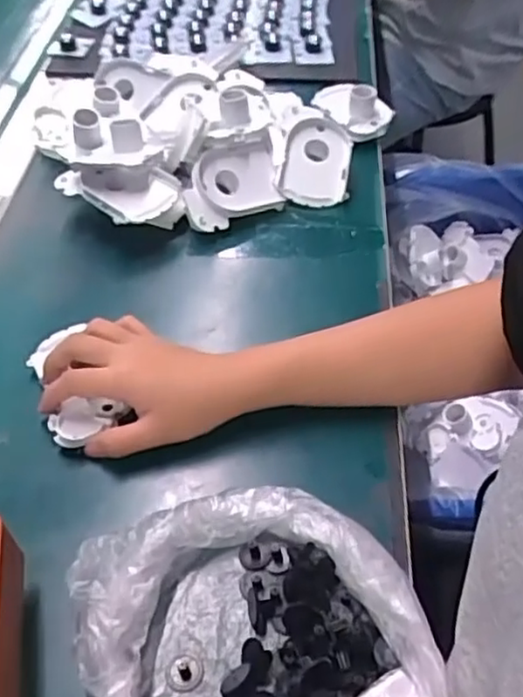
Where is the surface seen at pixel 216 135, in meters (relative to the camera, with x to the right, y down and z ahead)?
(-0.039, -0.189, 0.611)

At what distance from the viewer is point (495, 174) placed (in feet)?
2.892

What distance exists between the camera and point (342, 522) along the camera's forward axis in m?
0.398

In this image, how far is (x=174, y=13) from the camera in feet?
2.734

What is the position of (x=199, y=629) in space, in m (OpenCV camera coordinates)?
(-0.035, 0.160, 0.381)

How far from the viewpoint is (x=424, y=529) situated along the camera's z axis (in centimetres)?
59.0

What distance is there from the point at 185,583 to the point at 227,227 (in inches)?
12.45

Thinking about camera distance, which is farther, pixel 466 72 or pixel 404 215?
pixel 466 72

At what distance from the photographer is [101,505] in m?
0.438

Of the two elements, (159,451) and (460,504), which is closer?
(159,451)

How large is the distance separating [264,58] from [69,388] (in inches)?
19.92

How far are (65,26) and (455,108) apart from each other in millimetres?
665

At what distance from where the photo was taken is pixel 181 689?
14.13 inches

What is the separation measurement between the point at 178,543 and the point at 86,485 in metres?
0.087

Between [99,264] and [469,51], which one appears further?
[469,51]

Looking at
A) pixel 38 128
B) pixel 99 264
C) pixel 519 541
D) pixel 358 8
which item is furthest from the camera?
pixel 358 8

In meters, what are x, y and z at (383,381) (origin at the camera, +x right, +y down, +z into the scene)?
(0.084, 0.023, 0.459)

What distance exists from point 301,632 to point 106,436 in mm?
176

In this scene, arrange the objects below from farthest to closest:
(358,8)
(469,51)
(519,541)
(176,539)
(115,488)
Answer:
(469,51) > (358,8) > (115,488) > (176,539) > (519,541)

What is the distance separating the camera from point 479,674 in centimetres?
32.8

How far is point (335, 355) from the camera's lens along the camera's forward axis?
1.509 feet

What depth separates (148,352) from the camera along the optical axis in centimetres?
46.0
